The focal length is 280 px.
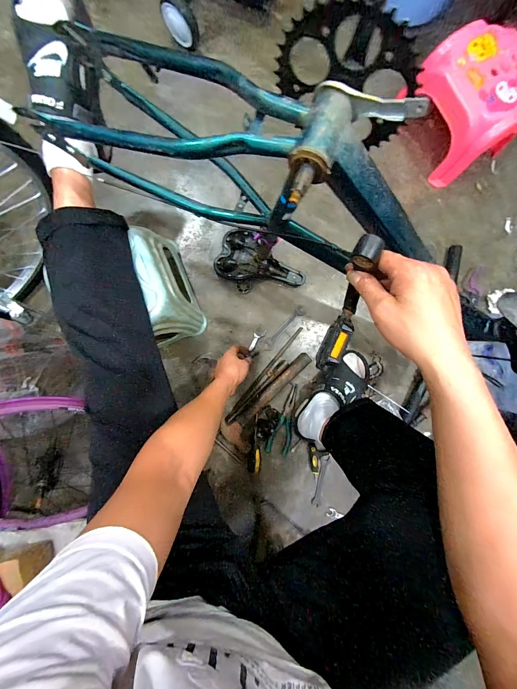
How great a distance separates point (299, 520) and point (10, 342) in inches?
32.22

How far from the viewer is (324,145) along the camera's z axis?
10.07 inches

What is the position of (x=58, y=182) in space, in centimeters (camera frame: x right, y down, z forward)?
(-35.2, -28.5, 48.7)

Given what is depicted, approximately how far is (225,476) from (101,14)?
133.2 cm

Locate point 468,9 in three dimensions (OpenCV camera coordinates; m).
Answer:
(0.589, -0.941, 0.777)

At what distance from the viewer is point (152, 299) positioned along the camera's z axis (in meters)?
0.55

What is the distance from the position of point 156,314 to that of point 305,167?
39.8 cm

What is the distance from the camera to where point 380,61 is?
24.7cm

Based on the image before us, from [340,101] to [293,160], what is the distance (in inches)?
2.49

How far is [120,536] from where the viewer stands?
23.4 centimetres

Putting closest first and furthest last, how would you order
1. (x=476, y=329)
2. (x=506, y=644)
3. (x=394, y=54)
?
1. (x=506, y=644)
2. (x=394, y=54)
3. (x=476, y=329)

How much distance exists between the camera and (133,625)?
0.661ft

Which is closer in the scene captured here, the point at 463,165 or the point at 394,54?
the point at 394,54

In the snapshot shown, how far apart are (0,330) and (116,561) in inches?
21.61

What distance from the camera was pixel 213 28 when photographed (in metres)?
0.77

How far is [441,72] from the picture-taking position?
63.8cm

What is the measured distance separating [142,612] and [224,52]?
47.75 inches

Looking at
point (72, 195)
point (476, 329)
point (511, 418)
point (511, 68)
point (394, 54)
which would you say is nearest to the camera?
point (394, 54)

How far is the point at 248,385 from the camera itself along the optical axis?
0.77 metres

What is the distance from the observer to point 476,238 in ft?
2.66

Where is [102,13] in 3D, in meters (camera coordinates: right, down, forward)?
(-0.438, -0.929, 0.776)

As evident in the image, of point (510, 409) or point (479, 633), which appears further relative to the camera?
point (510, 409)

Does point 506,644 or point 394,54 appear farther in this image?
point 394,54
